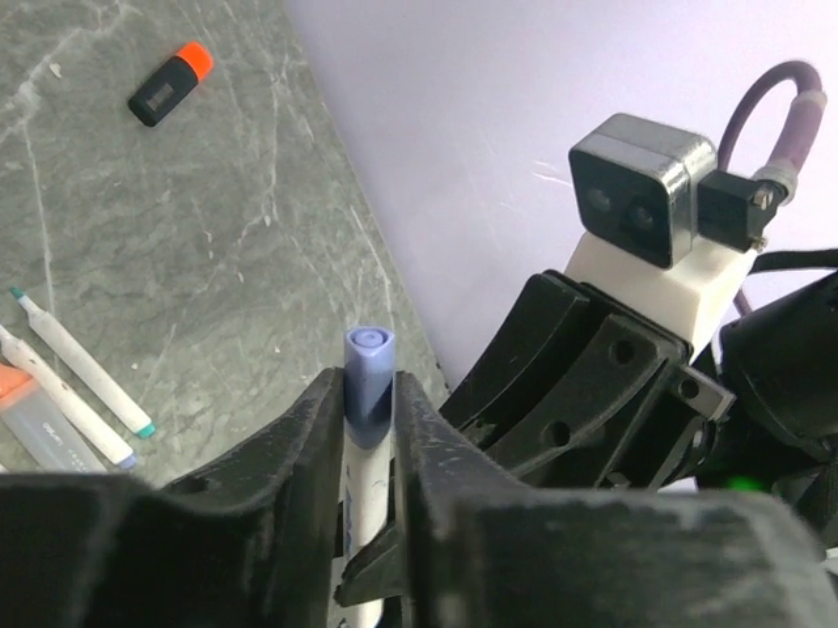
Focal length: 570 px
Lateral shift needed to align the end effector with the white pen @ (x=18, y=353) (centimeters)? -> 19.1 cm to the left.
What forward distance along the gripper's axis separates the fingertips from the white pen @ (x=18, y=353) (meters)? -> Roughly 0.087 m.
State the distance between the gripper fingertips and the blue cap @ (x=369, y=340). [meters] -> Roughly 0.019 m.
